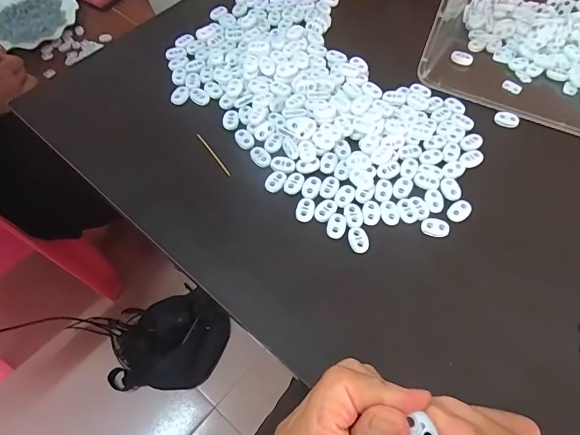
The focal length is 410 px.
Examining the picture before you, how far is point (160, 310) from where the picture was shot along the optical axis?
1040 mm

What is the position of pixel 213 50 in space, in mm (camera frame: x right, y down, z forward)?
(-83, -183, 447)

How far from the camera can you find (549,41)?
1.461 feet

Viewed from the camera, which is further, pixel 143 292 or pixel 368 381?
pixel 143 292

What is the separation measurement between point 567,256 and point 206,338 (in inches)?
33.56

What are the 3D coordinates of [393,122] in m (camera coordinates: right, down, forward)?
(0.099, -0.091, 0.391)

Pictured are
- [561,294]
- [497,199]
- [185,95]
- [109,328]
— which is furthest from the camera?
[109,328]

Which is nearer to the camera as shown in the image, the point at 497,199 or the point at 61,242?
the point at 497,199

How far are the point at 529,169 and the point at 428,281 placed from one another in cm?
15.0

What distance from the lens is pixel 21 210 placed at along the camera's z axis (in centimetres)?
77.0

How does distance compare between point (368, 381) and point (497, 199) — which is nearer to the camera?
point (368, 381)

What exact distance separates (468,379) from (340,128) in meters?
0.236

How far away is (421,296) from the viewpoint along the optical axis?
0.324 meters

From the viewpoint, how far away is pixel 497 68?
17.31 inches

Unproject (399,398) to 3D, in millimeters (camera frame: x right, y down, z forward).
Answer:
(52, 87, 196)

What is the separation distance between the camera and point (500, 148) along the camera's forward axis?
0.385 metres

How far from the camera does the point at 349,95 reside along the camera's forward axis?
402 millimetres

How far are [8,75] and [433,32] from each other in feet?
2.116

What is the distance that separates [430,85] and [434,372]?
28.2 centimetres

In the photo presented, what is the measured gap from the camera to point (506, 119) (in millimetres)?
403

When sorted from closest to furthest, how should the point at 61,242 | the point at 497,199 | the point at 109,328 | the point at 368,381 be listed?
the point at 368,381
the point at 497,199
the point at 61,242
the point at 109,328

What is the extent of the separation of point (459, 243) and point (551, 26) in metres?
0.292

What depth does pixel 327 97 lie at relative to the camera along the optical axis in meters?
0.403
